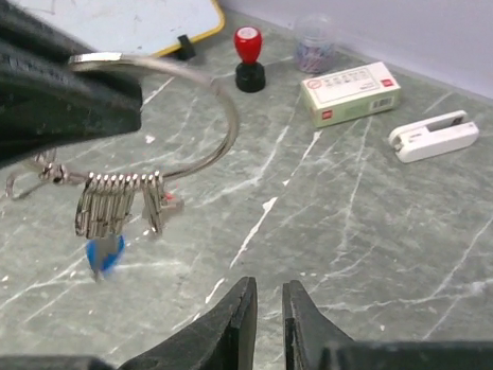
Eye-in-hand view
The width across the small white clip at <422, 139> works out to 43mm.
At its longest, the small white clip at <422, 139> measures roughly 101mm.
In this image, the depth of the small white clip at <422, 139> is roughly 481mm.
